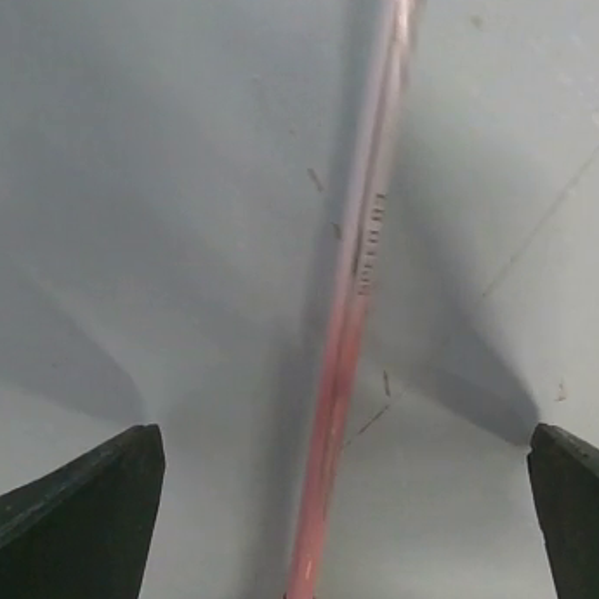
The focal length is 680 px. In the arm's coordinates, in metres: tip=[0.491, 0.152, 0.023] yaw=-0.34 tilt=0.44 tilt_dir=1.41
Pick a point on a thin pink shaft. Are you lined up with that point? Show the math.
Thin pink shaft: at (353, 278)
Going straight down, the gripper lands at: (336, 434)
Gap right in the picture ≈ 0.004 m
Gap up in the picture ≈ 0.036 m
Picture right, in the arm's axes = (cos(yaw), sin(yaw)) = (cos(-0.34), sin(-0.34)) = (0.943, -0.333)
Picture up, in the arm's axes = (-sin(yaw), cos(yaw)) = (0.333, 0.943)
Move = gap right × picture right + gap up × picture up = 0.004 × (0.943, -0.333) + 0.036 × (0.333, 0.943) = (0.016, 0.033) m
Goal = tip + move = (0.491, 0.152) + (0.016, 0.033) = (0.507, 0.185) m
Length of the move = √(0.016² + 0.033²) = 0.037 m
Lined up (within 0.02 m)? 0.037 ≥ 0.02, so no
